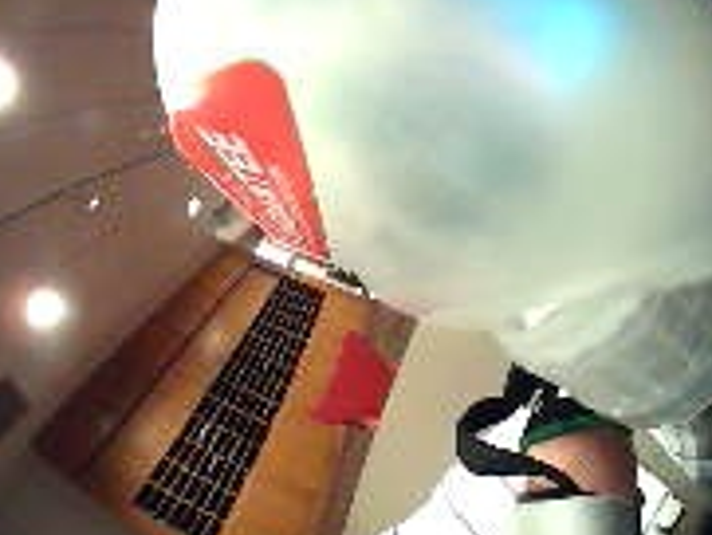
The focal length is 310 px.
Input: Say how far pixel <151, 241> is from pixel <182, 466>.
[a] 2.5 metres
[b] 1.2 metres
Output: a
Input: How far does the camera sit from pixel <151, 241>?
[a] 7.2 metres
[b] 2.9 metres
[c] 4.6 metres
Output: b
Input: In terms of depth, which comes first from the camera: pixel <119, 289> or pixel <100, 277>?
[a] pixel <100, 277>
[b] pixel <119, 289>
Output: a
